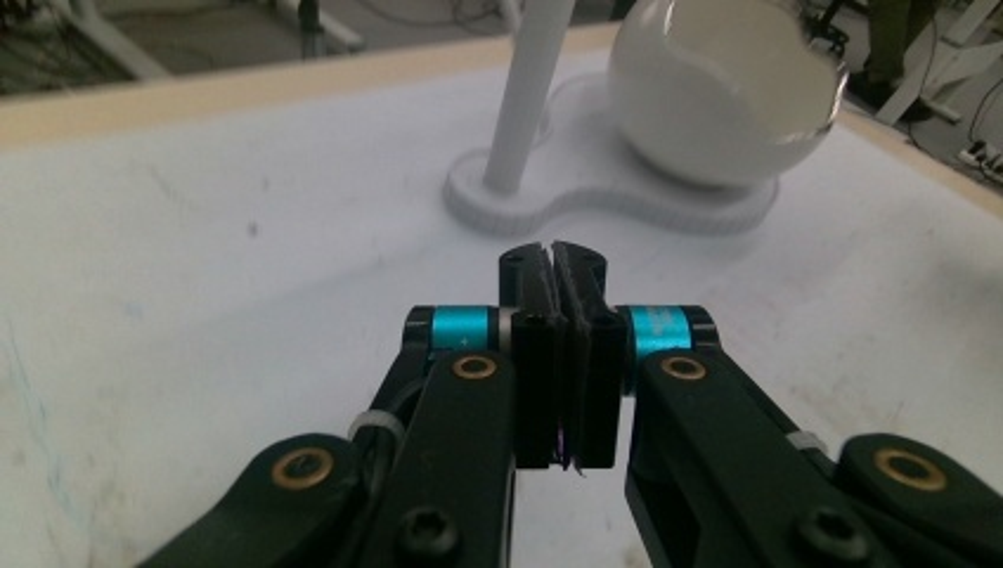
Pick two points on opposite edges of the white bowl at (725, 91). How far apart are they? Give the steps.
Actual size ≈ 13.7 cm
Edges: (611, 93), (840, 93)
Size in the image = 840 − 611 = 229 px
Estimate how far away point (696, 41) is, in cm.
31.2
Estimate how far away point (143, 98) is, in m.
0.276
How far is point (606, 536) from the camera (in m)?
0.174
